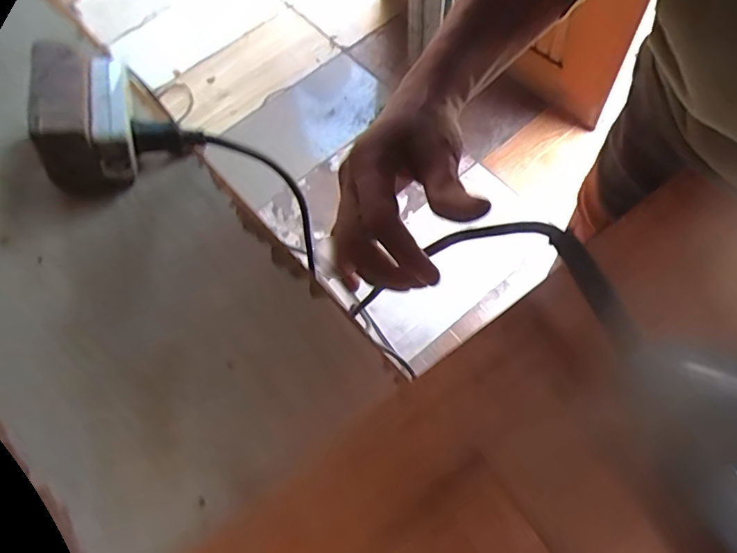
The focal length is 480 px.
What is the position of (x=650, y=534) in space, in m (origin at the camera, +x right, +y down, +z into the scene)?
(0.127, 0.116, 0.217)

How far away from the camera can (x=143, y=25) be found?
158.7 cm

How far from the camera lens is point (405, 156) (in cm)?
29.6

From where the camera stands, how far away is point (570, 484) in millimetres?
231

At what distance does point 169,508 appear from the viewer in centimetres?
25.7

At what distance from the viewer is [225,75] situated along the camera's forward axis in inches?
59.55

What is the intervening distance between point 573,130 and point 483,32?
119.9 cm

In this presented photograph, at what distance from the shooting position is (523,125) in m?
1.42

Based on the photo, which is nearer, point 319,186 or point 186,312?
point 186,312

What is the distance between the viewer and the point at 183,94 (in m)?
1.50

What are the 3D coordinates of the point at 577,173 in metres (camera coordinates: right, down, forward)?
(0.603, -0.297, 1.395)

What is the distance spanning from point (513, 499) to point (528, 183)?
128.7 centimetres

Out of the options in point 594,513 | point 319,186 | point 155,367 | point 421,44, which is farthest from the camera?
point 319,186

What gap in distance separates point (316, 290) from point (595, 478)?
0.603ft

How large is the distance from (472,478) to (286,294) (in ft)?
0.50

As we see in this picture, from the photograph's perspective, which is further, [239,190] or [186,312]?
[239,190]

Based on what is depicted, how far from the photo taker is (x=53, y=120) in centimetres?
28.7

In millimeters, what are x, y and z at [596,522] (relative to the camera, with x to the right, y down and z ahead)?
(105, 113, 224)

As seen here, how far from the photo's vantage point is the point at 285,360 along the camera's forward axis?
29.4 centimetres

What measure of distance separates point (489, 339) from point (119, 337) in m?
0.22

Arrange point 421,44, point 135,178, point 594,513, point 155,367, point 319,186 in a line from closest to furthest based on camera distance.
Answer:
point 594,513 → point 155,367 → point 135,178 → point 421,44 → point 319,186

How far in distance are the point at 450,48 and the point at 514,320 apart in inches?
7.80

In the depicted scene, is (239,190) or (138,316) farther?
(239,190)
